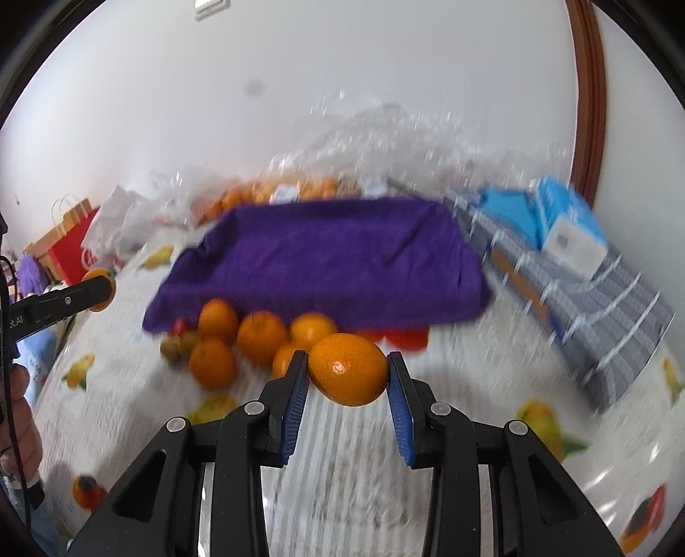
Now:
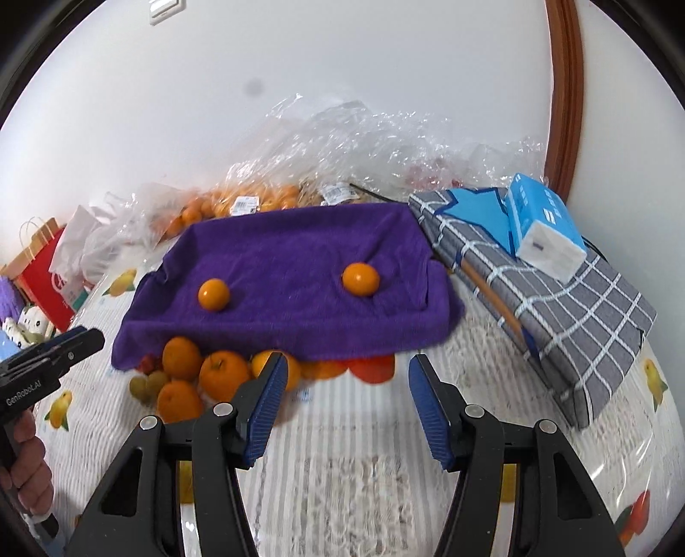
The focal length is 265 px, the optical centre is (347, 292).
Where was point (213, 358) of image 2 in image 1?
[254, 317]
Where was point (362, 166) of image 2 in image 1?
[400, 164]
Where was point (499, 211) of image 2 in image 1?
[527, 211]
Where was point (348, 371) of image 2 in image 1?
[384, 338]
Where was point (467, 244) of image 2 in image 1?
[497, 235]
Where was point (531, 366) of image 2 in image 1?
[558, 346]
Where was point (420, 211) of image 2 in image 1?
[453, 208]
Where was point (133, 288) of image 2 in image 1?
[170, 263]
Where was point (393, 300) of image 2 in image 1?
[428, 280]
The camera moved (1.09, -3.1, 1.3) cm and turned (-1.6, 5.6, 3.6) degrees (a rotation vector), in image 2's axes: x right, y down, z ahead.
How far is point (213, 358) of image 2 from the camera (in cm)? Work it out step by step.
Match in image 1: (254, 317)
Lens distortion: too large to triangulate
Estimated depth ≈ 18.3 cm
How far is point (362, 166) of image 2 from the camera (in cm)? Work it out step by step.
Match in image 1: (400, 164)
Lens distortion: too large to triangulate
Estimated depth ≈ 39.2 cm
